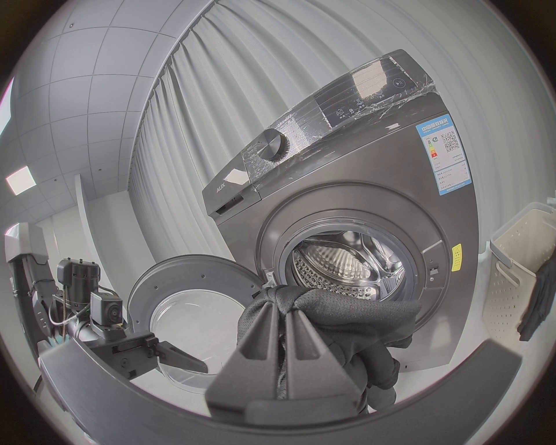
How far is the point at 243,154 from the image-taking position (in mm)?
316

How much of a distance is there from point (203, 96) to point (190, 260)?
1287 millimetres

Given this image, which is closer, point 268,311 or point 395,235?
point 268,311

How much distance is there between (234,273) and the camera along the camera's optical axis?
14.30 inches

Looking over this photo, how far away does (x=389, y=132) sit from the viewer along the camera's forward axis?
0.169 m

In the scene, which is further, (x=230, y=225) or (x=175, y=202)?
(x=175, y=202)

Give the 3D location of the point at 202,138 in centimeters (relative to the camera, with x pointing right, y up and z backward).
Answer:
(-60.2, 67.3, -102.6)

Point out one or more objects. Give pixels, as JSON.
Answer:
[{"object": "cloth", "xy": [347, 319]}]

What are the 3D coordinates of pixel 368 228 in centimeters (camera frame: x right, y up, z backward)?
(15.8, -1.1, -23.9)

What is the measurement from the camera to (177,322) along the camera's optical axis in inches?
11.33

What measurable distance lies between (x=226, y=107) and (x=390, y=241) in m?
1.189

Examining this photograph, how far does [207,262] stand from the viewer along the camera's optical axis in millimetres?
348

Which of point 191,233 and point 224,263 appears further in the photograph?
point 191,233

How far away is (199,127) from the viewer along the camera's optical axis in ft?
3.325

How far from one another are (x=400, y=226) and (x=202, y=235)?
1.548 meters

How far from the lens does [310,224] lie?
0.974 feet

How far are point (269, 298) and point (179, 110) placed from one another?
1.758m

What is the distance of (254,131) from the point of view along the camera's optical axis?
0.848 metres
